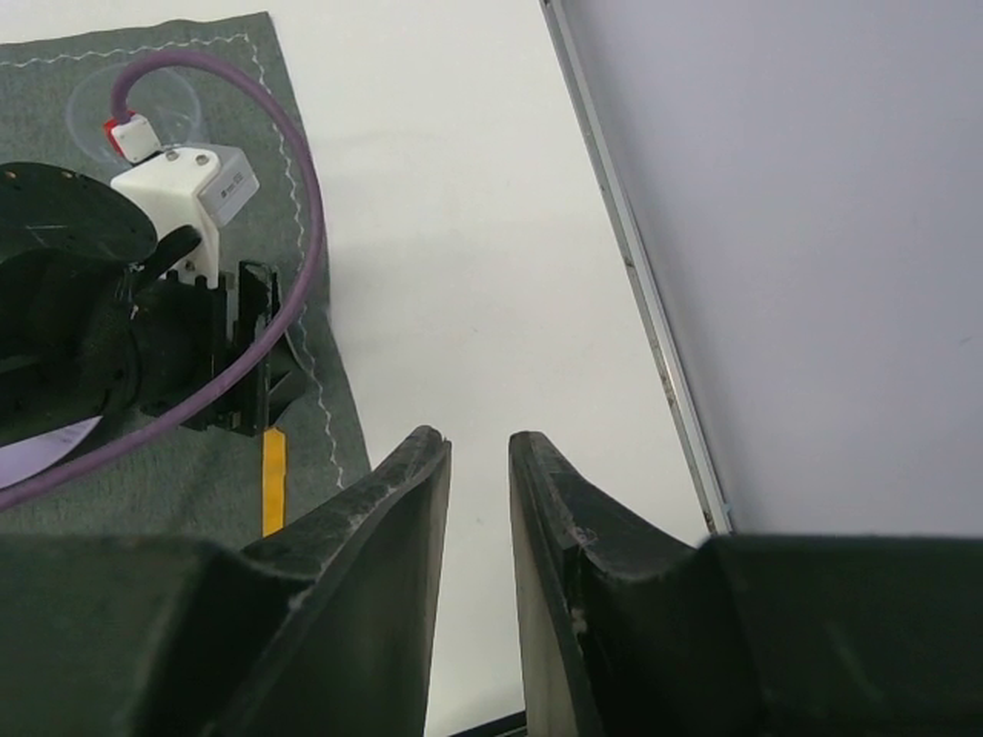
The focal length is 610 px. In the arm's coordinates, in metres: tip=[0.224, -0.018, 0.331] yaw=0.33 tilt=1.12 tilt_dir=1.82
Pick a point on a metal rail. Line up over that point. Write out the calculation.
Metal rail: at (636, 272)
Where the gripper would land: (410, 489)
Offset right in the image ≈ 0.195 m
Offset up in the image ≈ 0.193 m
Image right, in the arm's axes = (cos(yaw), sin(yaw)) = (cos(0.33), sin(0.33)) = (0.946, 0.324)
Image up, in the arm's axes = (-sin(yaw), cos(yaw)) = (-0.324, 0.946)
Move = offset right * image right + offset up * image up = 0.195 * (0.946, 0.324) + 0.193 * (-0.324, 0.946) = (0.122, 0.246) m
Goal = tip + move = (0.224, -0.018) + (0.122, 0.246) = (0.346, 0.228) m
Distance to move = sqrt(0.122^2 + 0.246^2) = 0.275 m
Lined up to begin with (within 0.02 m)? 0.275 >= 0.02, so no
